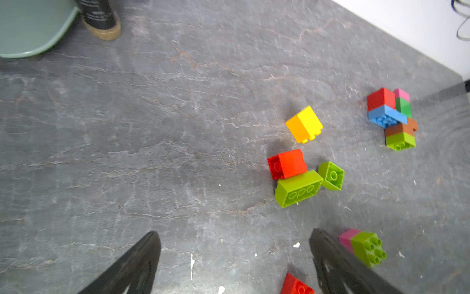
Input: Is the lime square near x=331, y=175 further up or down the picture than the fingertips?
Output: up
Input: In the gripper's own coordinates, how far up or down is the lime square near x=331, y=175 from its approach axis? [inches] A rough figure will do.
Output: 3 inches down
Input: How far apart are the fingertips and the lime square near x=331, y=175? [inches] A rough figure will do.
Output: 9 inches
